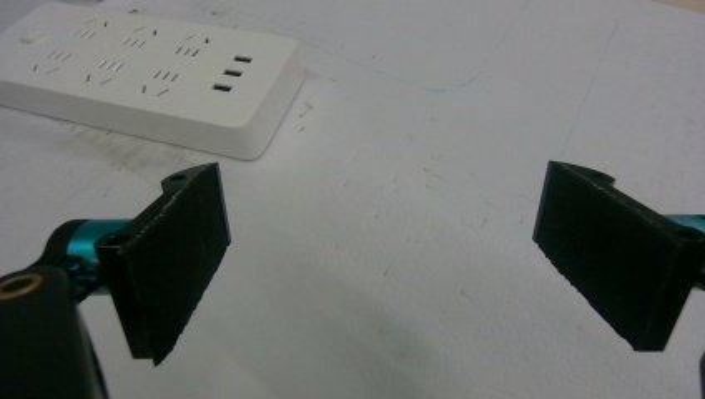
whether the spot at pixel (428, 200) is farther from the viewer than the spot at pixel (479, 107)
no

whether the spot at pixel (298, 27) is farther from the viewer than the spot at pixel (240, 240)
yes

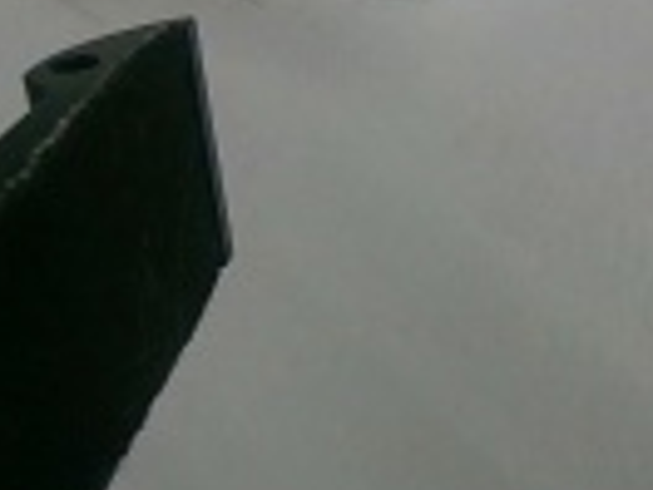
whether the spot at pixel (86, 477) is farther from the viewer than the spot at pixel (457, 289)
no

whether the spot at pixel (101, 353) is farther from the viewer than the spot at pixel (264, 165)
no

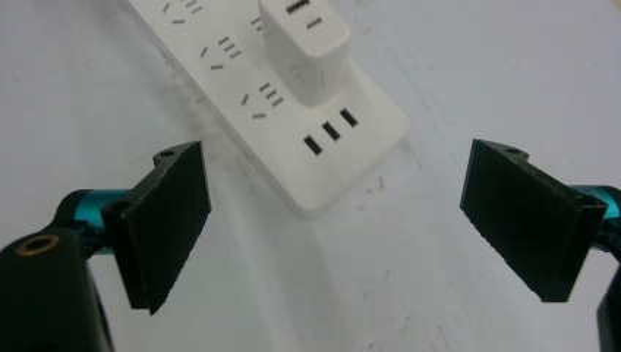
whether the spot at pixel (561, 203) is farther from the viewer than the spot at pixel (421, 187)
no

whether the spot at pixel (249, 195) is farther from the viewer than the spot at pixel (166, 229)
yes

